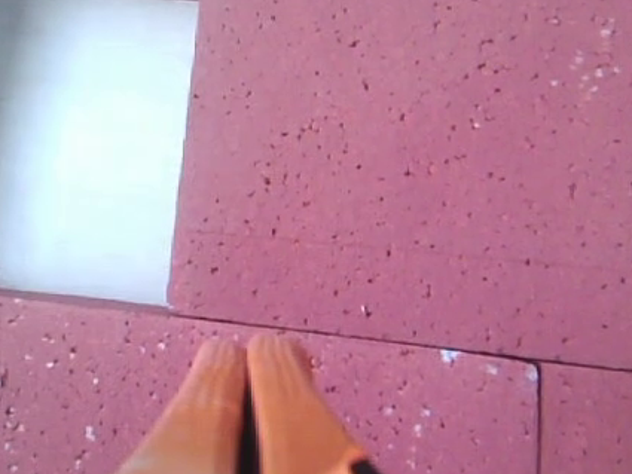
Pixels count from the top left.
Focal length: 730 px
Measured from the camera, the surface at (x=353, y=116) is 22.7 centimetres away.
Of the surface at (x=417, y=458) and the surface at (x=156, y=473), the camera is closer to the surface at (x=156, y=473).
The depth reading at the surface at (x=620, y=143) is 22.1 centimetres.
